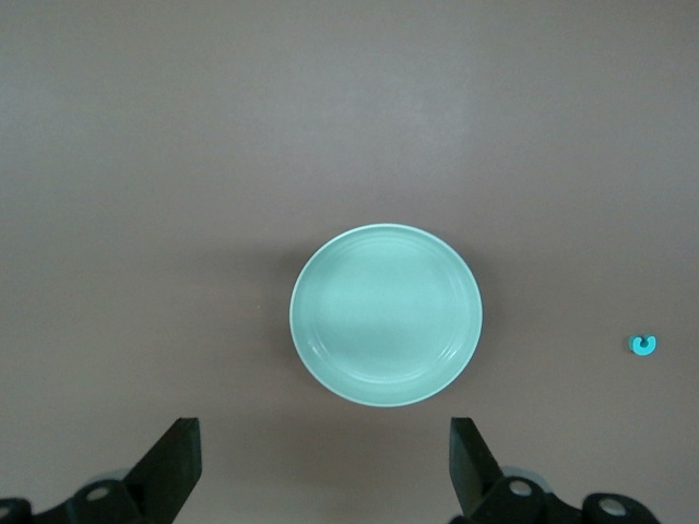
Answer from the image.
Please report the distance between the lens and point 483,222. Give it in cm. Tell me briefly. The depth is 43.8 cm.
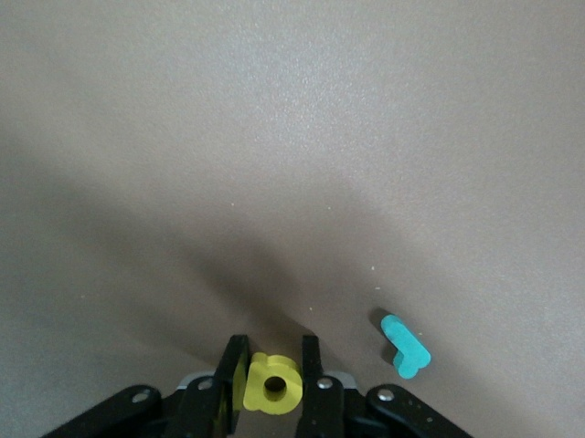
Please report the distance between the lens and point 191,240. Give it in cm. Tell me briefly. The depth is 14.9 cm.
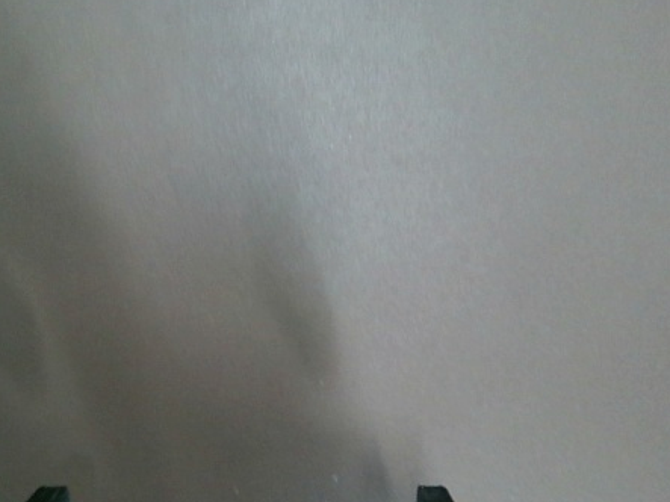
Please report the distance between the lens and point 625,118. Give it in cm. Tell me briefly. The depth is 19.3 cm.
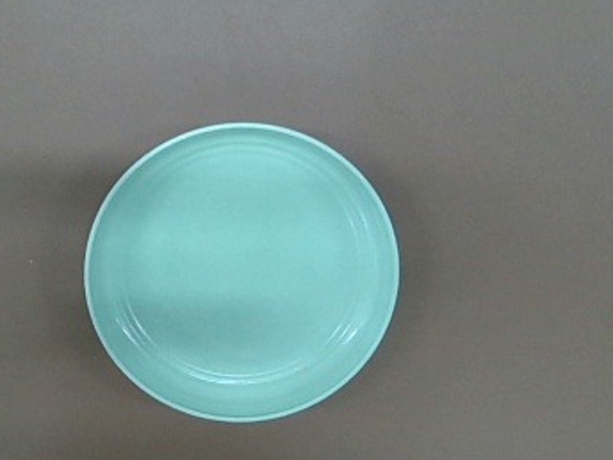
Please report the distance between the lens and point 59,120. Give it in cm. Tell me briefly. The depth is 41.8 cm.
